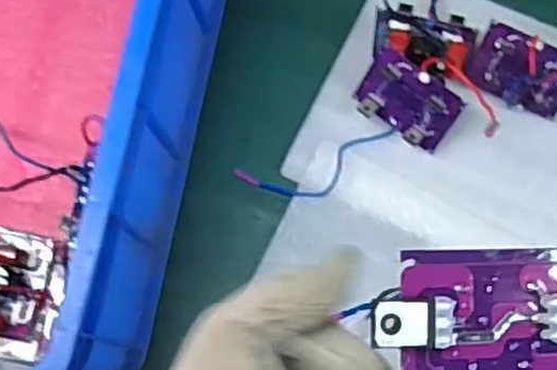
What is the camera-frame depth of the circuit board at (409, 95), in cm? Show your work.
Opposite edges: (365, 73), (451, 127)
Actual span across the view ≈ 9.7 cm
Span in the image = √((451 - 365)² + (127 - 73)²) = 102 px
Focal length ≈ 730 px
Depth = focal length · actual span / span in the image = 730 · 9.7 / 102 = 69.4 cm
